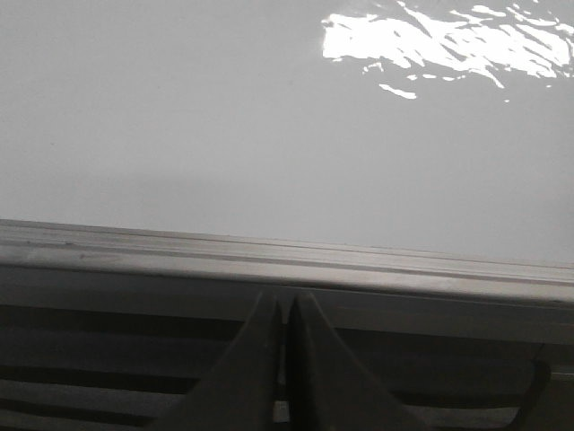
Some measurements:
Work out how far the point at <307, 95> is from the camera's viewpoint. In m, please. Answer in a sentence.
The point at <307, 95> has a depth from the camera of 0.21m.
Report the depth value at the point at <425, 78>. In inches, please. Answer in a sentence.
Measured from the camera, the point at <425, 78> is 9in away.
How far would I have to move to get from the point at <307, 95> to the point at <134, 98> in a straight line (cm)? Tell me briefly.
Straight-line distance, the point at <307, 95> to the point at <134, 98>: 8cm.
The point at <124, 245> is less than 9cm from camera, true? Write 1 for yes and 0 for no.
0
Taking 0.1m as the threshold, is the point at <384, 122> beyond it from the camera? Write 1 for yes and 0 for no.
1
